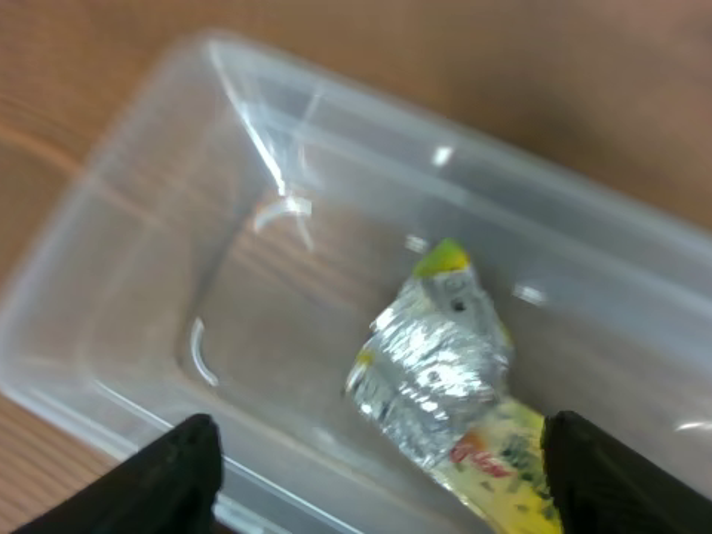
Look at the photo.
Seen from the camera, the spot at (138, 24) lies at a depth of 297 mm.
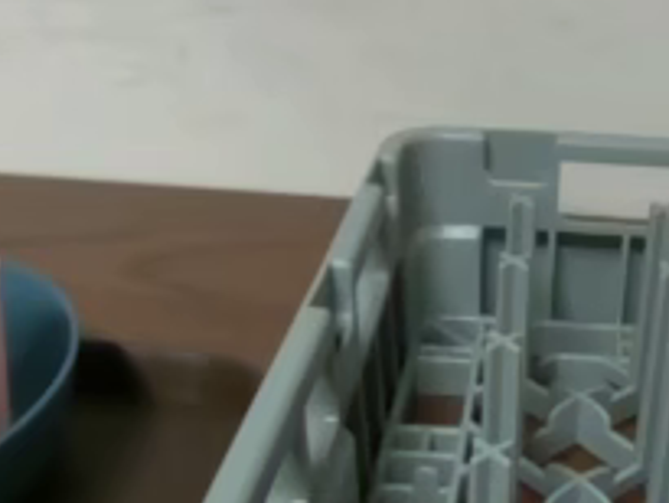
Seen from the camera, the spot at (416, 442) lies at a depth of 384 mm.
